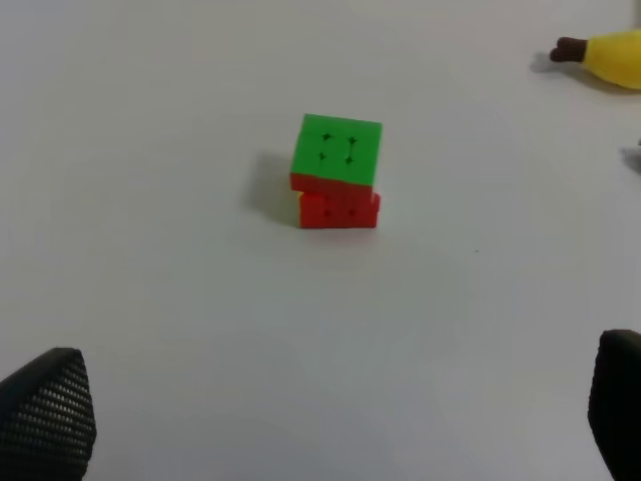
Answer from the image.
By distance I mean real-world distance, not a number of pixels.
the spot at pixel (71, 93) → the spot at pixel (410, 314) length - 0.326 meters
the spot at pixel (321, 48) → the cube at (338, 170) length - 0.184 meters
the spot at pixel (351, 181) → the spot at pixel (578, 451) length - 0.205 meters
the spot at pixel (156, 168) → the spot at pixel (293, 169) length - 0.127 meters
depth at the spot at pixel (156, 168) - 0.458 meters
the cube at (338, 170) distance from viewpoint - 0.390 meters
